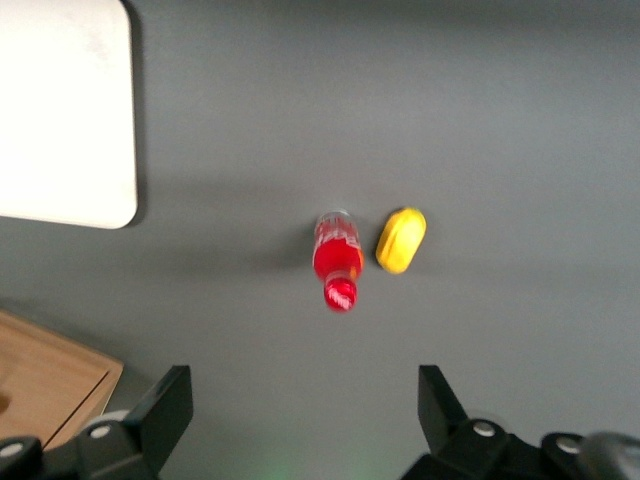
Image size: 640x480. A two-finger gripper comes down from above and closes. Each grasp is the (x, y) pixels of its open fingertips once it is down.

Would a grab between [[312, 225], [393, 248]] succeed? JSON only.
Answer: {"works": false, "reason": "misses"}

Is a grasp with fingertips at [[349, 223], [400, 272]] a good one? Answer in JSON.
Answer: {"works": false, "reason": "misses"}

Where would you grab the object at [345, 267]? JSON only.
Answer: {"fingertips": [[311, 277], [367, 272]]}

